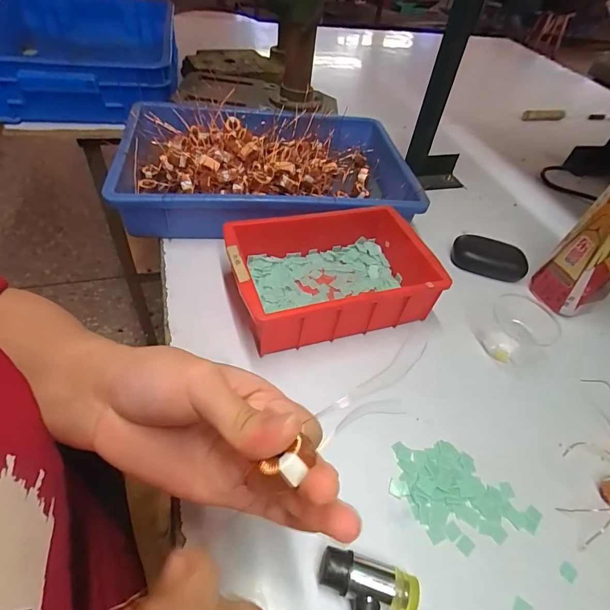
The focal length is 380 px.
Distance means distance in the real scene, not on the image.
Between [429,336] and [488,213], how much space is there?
29.1cm

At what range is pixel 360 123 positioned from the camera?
1.942 ft

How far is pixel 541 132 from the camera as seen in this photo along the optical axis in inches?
36.91

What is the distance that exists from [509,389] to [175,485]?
31.5 centimetres

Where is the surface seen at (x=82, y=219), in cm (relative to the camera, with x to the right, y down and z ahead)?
(-90.0, -34.7, 152.7)

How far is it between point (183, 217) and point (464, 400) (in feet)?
1.135

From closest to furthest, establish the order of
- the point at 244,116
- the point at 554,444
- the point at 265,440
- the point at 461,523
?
the point at 265,440 → the point at 461,523 → the point at 554,444 → the point at 244,116

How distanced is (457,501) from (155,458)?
0.742 feet

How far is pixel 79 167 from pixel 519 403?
1810mm

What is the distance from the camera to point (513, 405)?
1.152 ft

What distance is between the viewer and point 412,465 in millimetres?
301

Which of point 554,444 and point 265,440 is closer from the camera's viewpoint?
point 265,440

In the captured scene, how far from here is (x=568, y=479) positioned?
0.308m

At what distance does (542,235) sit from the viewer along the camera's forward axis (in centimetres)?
57.3

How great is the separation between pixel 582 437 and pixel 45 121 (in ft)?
2.697

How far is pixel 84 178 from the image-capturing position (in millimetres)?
1555

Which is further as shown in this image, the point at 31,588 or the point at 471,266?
the point at 471,266

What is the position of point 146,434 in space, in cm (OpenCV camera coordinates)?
(-7.6, 6.2, 18.0)

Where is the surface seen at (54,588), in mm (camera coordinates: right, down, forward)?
(-117, 132, 176)

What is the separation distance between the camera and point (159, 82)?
1.967 ft

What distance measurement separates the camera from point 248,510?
0.617ft

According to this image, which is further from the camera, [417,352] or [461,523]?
[417,352]

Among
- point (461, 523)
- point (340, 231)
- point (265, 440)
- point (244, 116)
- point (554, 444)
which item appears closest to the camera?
point (265, 440)
